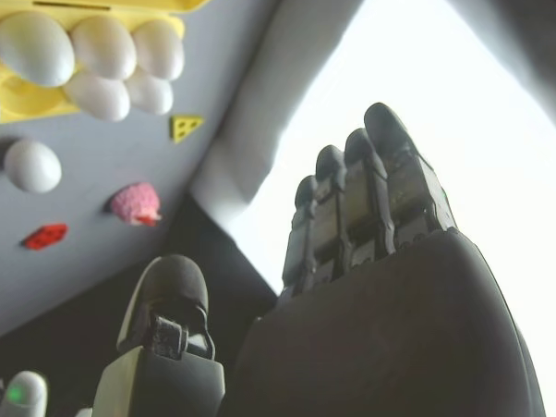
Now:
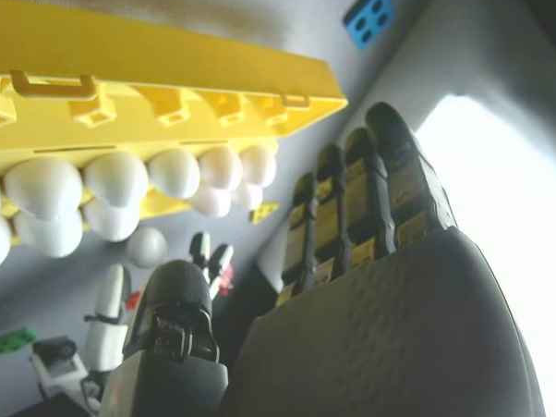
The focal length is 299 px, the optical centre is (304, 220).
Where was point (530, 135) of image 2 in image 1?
[470, 23]
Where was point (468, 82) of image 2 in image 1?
out of view
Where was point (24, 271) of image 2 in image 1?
out of view
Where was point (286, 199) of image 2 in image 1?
[212, 110]
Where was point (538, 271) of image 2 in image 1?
[467, 174]
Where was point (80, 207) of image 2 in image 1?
out of view
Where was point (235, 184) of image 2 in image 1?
[129, 71]
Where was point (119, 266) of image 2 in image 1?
[0, 192]
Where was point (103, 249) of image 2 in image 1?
out of view
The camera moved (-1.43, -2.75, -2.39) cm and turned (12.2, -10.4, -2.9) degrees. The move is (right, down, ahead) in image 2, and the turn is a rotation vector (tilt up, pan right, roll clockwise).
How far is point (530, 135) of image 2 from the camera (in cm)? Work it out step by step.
Match in image 1: (470, 23)
Lens distortion: small
With the camera's turn undone = (470, 23) rotated by (-12.2, 10.4, 2.9) degrees = (534, 96)
Disparity in y = 96 - 135 = -39 px
Pixels from centre = 96 - 220 = -124 px
Depth = (focal length * move down - pixels from centre * move ahead) / disparity = (299 * (-2.75) - (-124) * (-2.39)) / (-39) = (-822.25 - 296.36) / (-39) = -1118.61 / (-39) = 28.7 cm
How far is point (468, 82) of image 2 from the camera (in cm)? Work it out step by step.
Match in image 1: out of view, so can't triangulate
Depth ≈ 29.3 cm
